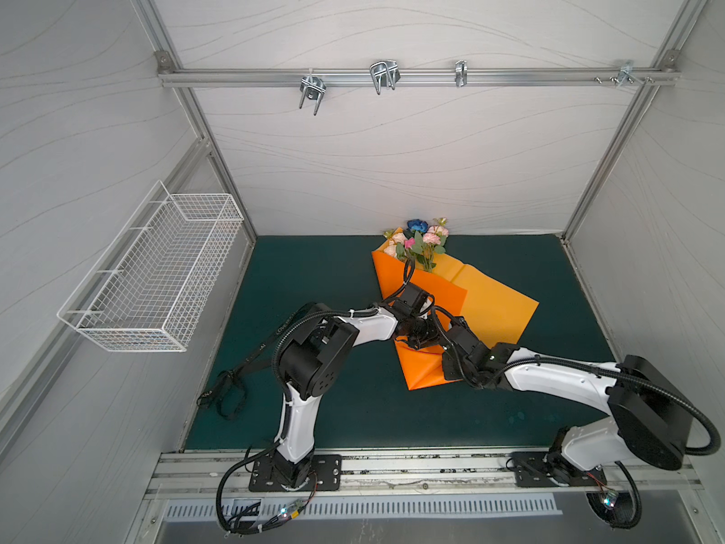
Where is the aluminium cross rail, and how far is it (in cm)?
(178, 77), 80.2 cm
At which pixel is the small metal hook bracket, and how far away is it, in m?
(461, 78), 0.798 m
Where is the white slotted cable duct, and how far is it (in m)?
(337, 506), 0.713 m
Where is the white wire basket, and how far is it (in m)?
(150, 289), 0.696 m
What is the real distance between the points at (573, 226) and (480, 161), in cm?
46.7
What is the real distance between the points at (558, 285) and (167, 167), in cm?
118.4
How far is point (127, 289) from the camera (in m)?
0.65
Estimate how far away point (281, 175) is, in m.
1.06
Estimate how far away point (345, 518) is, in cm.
70.5
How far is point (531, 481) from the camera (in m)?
0.74
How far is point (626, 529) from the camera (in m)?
0.69
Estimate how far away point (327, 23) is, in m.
0.76
